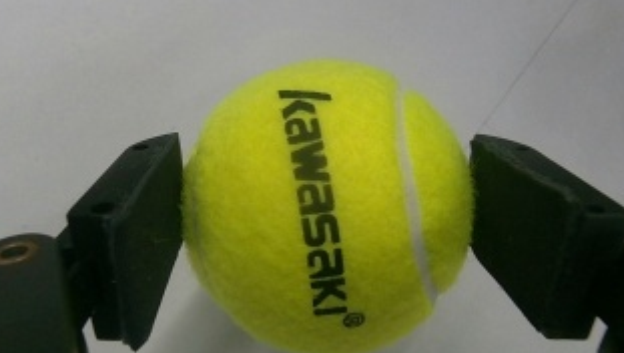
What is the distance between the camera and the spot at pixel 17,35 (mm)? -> 175 mm.
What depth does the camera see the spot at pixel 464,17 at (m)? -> 0.230 m.
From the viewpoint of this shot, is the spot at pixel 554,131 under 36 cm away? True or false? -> True.
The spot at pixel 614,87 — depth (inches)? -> 8.9 in.
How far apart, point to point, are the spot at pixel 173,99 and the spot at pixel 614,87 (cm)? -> 21.5 cm.
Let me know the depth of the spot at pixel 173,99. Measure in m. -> 0.174 m.
